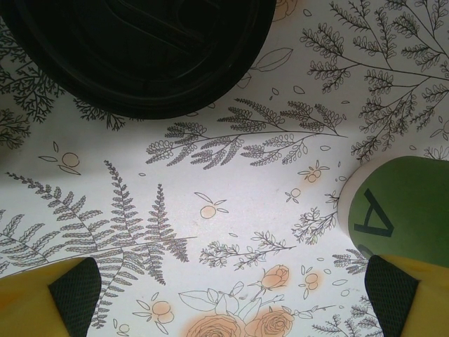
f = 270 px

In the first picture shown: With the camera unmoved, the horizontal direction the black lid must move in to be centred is right.
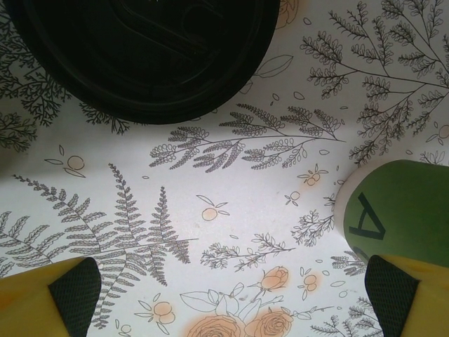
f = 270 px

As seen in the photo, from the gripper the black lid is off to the left.
